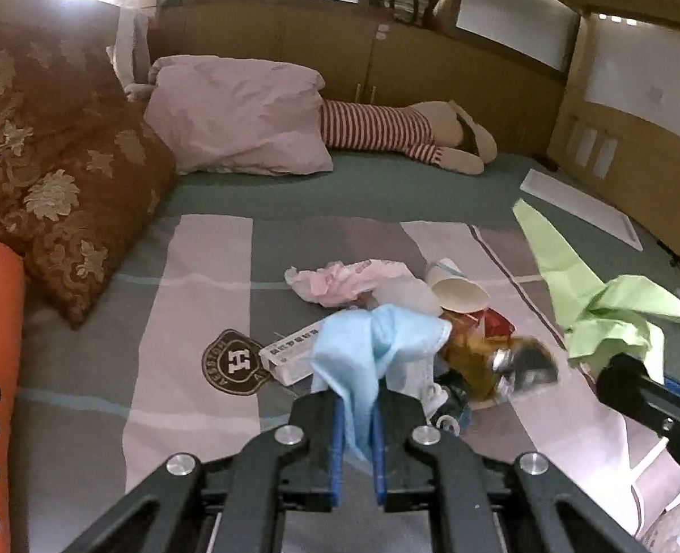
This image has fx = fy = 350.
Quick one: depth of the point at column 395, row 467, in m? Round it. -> 0.07 meters
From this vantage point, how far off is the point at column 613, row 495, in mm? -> 232 millimeters
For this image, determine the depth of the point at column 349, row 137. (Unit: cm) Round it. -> 98 centimeters
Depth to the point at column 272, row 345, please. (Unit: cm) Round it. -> 35 centimeters
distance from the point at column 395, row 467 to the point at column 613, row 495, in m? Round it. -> 0.38 meters
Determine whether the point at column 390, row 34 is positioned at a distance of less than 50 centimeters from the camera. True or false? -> false
